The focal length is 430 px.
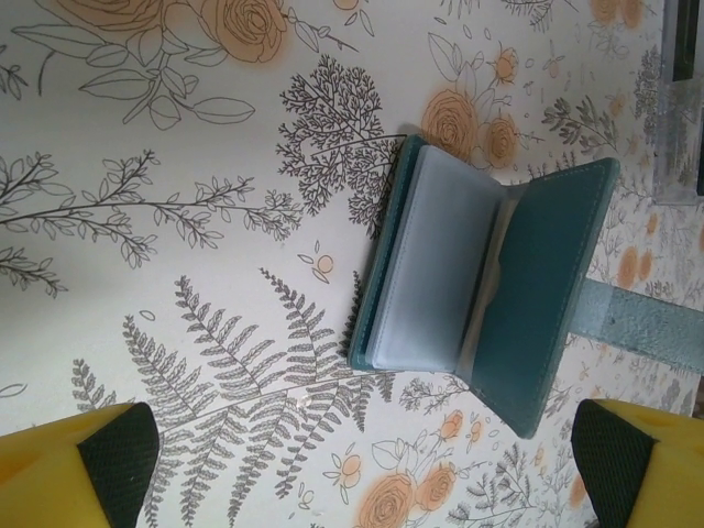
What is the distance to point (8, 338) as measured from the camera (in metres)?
0.11

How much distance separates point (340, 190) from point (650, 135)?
0.32 meters

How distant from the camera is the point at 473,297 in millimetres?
211

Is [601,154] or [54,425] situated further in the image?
[601,154]

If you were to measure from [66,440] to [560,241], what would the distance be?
162 millimetres

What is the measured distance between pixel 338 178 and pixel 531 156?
13.9 cm

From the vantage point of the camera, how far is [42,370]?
12.0 centimetres

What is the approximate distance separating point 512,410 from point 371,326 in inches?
2.60

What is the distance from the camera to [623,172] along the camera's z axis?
1.088ft

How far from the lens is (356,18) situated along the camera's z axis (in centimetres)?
16.3

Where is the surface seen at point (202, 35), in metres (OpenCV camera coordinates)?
(-0.047, -0.071, 0.131)

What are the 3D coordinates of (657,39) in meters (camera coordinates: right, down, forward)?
(0.234, -0.175, 0.330)

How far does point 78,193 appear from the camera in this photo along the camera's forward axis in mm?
118

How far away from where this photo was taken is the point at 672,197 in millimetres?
374

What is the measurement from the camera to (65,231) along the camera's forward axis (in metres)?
0.12

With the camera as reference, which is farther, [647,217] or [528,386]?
[647,217]

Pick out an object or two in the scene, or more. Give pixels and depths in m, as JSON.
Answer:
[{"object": "card holder", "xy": [545, 296], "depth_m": 0.166}, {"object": "table", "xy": [165, 330], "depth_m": 0.139}]

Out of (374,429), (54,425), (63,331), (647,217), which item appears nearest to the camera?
(54,425)
